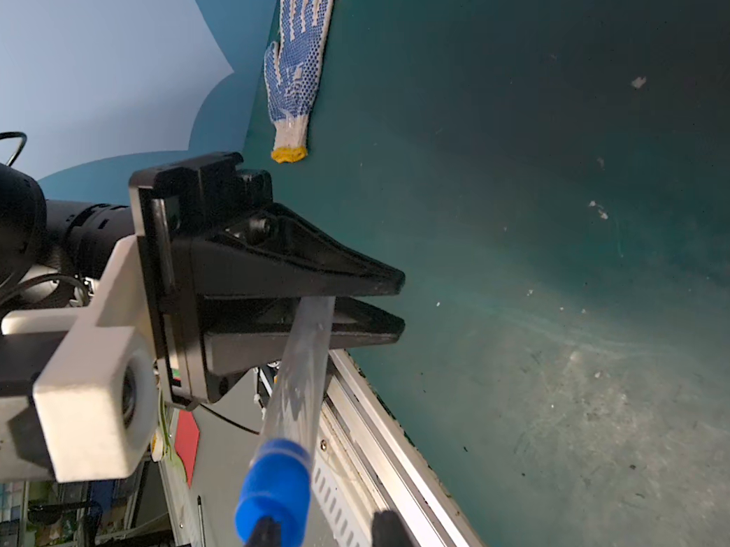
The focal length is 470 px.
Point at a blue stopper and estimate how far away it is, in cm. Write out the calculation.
Location: (273, 492)
Opposite edges: (242, 486), (309, 503)
Size in the image = √((309 - 242)² + (503 - 486)²) = 69 px
True size ≈ 1.5 cm
Depth = focal length × true size / size in the image = 470 × 1.5 / 69 = 10.2 cm
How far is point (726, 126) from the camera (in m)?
0.20
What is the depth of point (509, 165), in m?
0.30
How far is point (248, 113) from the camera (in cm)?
69.8
